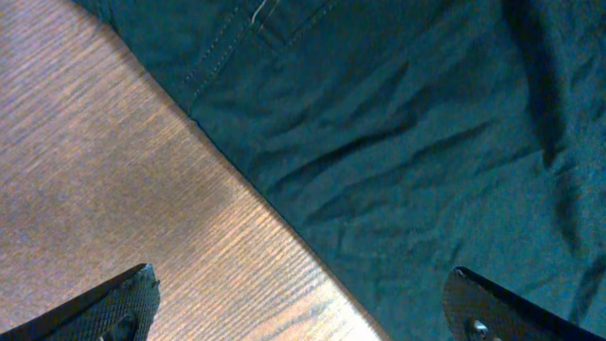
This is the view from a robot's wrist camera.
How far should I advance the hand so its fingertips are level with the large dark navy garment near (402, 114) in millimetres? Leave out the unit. 131
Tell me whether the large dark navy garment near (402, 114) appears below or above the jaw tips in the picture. above
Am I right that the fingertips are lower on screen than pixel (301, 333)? no
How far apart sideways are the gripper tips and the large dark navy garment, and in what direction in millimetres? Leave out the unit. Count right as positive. 68
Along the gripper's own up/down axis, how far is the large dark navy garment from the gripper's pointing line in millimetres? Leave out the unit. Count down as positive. -19
